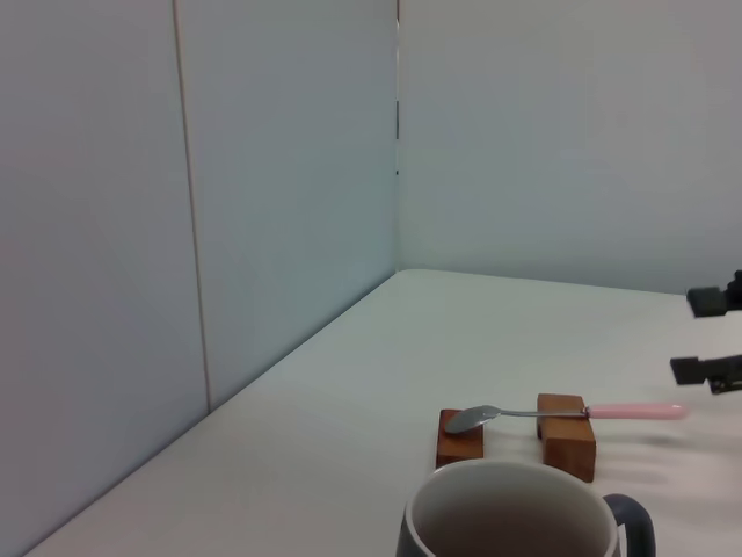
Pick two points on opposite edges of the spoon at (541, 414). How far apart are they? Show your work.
Physical span ~ 15.3 cm
Opposite edges: (448, 420), (681, 406)
Span in the image = sqrt((681 - 448)**2 + (420 - 406)**2) = 233 px
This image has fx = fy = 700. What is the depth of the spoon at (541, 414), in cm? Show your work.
Depth = focal length * physical span / span in the image = 700 * 15.3 / 233 = 46.0 cm
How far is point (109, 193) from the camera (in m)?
0.41
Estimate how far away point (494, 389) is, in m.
0.55
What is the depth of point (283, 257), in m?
0.60
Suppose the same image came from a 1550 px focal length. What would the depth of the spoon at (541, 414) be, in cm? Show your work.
Depth = focal length * physical span / span in the image = 1550 * 15.3 / 233 = 101.8 cm
